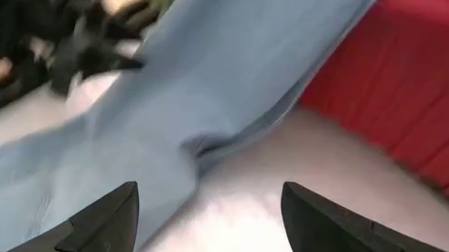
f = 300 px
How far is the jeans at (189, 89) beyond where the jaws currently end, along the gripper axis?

32.6 cm

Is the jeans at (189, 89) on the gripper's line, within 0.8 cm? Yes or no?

no

